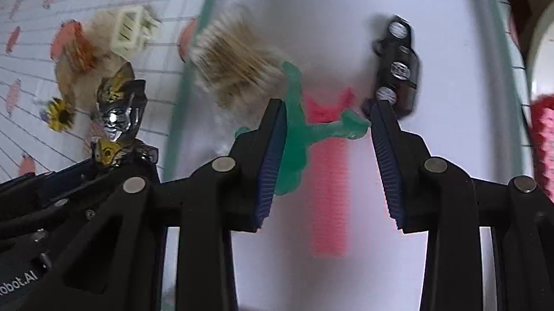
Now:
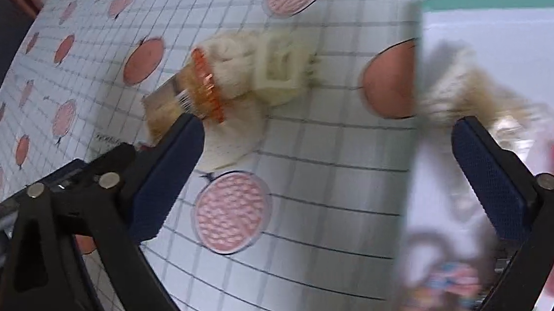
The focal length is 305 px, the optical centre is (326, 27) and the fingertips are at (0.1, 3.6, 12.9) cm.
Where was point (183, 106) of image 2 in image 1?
[69, 65]
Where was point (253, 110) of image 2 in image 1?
[113, 64]
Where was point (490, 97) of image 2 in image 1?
[236, 47]
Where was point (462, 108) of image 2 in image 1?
[211, 54]
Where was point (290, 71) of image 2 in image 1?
[132, 34]
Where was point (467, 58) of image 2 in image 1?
[233, 16]
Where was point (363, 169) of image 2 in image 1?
[169, 103]
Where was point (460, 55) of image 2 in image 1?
[230, 13]
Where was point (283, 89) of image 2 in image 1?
[126, 47]
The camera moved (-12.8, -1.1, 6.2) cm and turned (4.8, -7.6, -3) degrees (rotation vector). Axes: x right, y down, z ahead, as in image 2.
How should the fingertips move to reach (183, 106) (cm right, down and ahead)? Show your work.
Same point in image 1: (69, 65)
Lens distortion: too large to triangulate
Depth by eye ≈ 18.3 cm
Right of the camera ≈ -9.5 cm
Down from the camera ≈ 5.2 cm
From the fingertips = (right, down, depth) - fingertips = (-9.5, 5.2, 18.3) - (0.1, 3.6, 12.9) = (-9.6, 1.6, 5.4) cm
Between the fingers? no
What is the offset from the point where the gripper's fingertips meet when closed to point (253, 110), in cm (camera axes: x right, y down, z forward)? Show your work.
Same point in image 1: (113, 64)
Lens distortion: too large to triangulate
Depth by eye ≈ 20.6 cm
Right of the camera ≈ -5.1 cm
Down from the camera ≈ 5.8 cm
From the fingertips = (right, down, depth) - fingertips = (-5.1, 5.8, 20.6) - (0.1, 3.6, 12.9) = (-5.2, 2.2, 7.7) cm
Between the fingers? no
